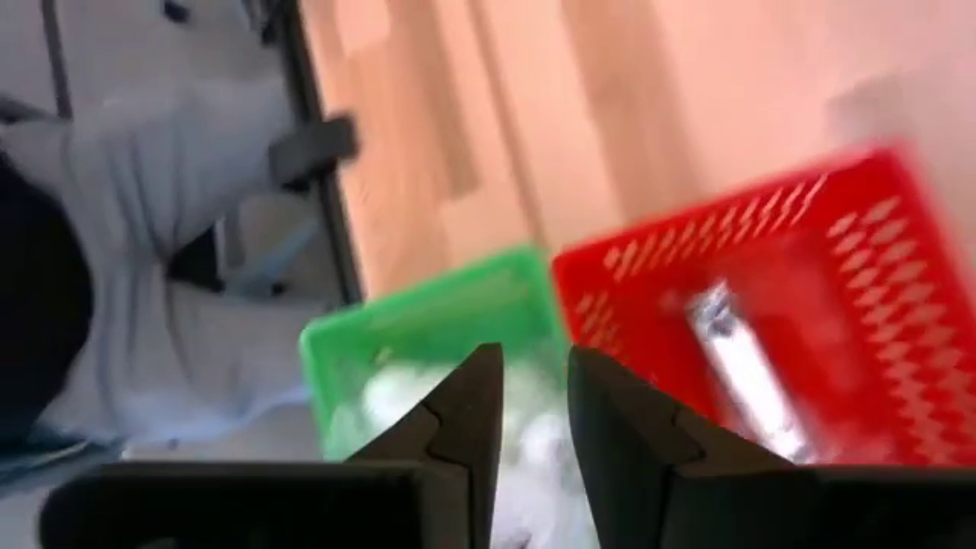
Are my finger tips less than 20 centimetres off from the green basket near [490, 302]? Reply YES or NO. YES
Distance the end effector must still advance to come level with the red basket near [821, 244]? Tell me briefly. Something like 9.0 centimetres.
You're trying to reach the red basket near [821, 244]. Move left or right? Tell me briefly. Right, that's it.
